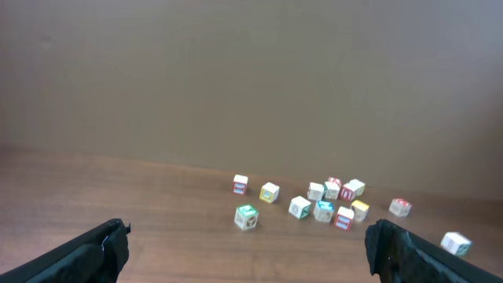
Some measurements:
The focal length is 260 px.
Query: If paint floods the photo upward from the bottom, does the red-edged cube near 240,179 stay clear of it longer than the pale cube near 457,244?
Result: yes
Query: If a loop walks image rows from top to bottom, which of the pale cube near 457,244 or the red-edged cube near 240,179 does it hit first?
Result: the red-edged cube
Query: If the robot pushed the blue-faced cube near 247,213 sideways toward the pale cube near 457,244, would it push to the left or right, as seen by the camera?
Result: right
Query: In a left-right mirrored copy of the photo, which side of the blue-faced cube near 247,213 is the pale cube near 457,244 on, left or right?
Result: left
